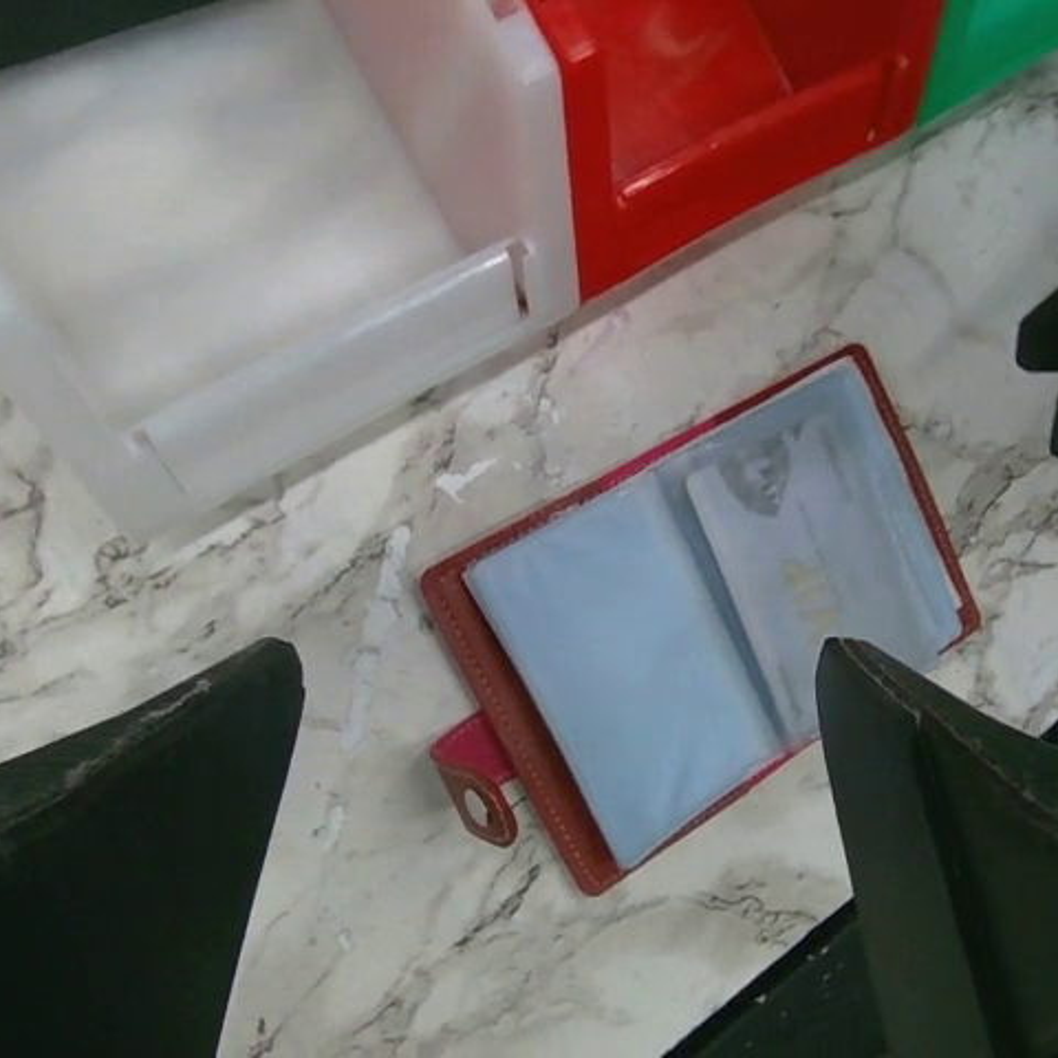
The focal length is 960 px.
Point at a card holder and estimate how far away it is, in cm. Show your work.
Position in the image: (642, 607)
Opposite edges: (604, 474), (763, 774)
Span in pixels = sqrt((763 - 604)**2 + (774 - 474)**2) = 340 px
Actual span ~ 10.0 cm
Distance from the camera = focal length * actual span / span in pixels = 960 * 10.0 / 340 = 28.2 cm
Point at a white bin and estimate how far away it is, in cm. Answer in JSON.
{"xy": [232, 214], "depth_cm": 24.2}
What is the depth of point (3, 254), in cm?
22.4
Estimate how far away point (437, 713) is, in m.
0.26
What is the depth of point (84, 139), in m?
0.23
